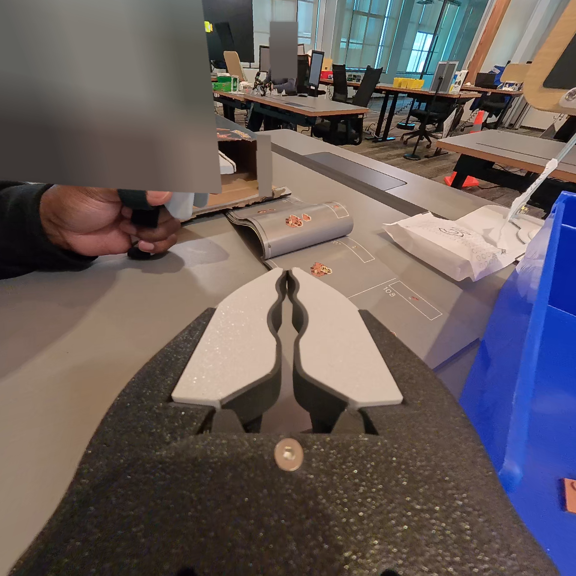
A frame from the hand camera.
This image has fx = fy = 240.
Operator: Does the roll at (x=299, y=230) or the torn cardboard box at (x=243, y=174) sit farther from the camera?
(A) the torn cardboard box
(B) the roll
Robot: A
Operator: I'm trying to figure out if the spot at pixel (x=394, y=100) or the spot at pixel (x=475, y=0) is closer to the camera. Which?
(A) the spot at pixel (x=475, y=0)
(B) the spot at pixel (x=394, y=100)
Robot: B
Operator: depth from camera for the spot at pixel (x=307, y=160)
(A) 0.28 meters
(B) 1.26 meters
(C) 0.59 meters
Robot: C
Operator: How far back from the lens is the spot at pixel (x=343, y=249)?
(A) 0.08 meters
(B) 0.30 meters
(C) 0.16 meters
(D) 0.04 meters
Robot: B
